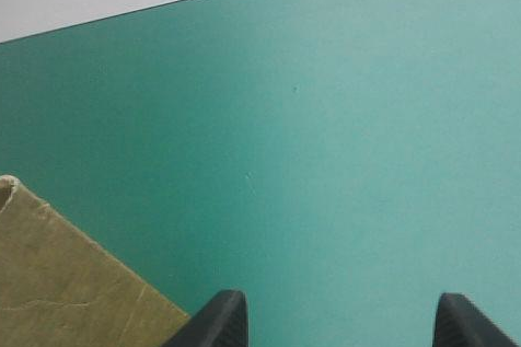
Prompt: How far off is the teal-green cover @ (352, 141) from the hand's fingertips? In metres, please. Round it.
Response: 0.31 metres.

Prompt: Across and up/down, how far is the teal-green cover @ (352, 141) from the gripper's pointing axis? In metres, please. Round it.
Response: Right 0.01 metres; down 0.04 metres.

